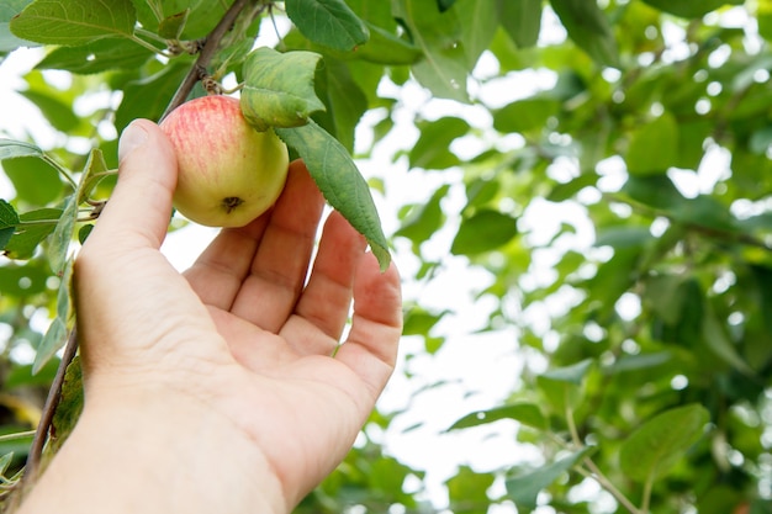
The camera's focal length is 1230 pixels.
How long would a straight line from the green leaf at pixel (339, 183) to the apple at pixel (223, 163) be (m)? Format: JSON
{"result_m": 0.046}

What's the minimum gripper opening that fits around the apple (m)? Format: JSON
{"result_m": 0.050}

